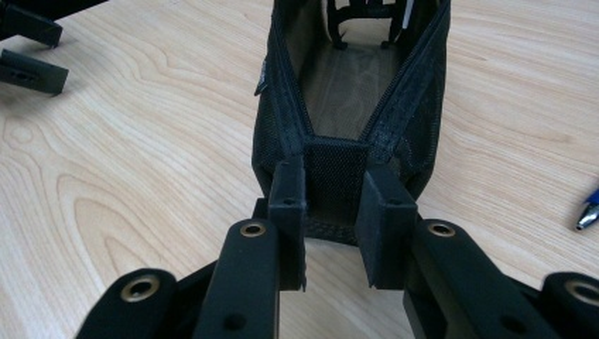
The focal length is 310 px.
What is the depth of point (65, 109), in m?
0.24
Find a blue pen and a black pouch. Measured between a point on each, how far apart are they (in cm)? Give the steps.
Blue pen: pixel (589, 215), depth ≈ 14.6 cm
Black pouch: pixel (351, 92), depth ≈ 22.8 cm
Gap across the image ≈ 12.8 cm
Depth gap = 22.8 − 14.6 = 8.2 cm
Total distance = √(gap across the image² + depth gap²) = √(12.8² + 8.2²) = 15.2 cm
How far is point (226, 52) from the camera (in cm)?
28.1
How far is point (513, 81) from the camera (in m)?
0.23
